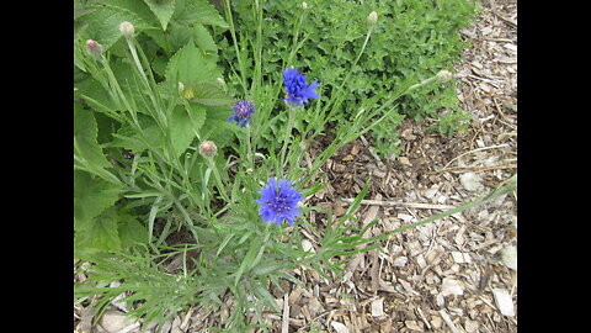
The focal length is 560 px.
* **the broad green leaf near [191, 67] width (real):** 5.3 centimeters
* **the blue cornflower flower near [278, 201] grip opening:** 3.8 centimeters
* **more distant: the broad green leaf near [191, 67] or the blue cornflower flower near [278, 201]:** The broad green leaf
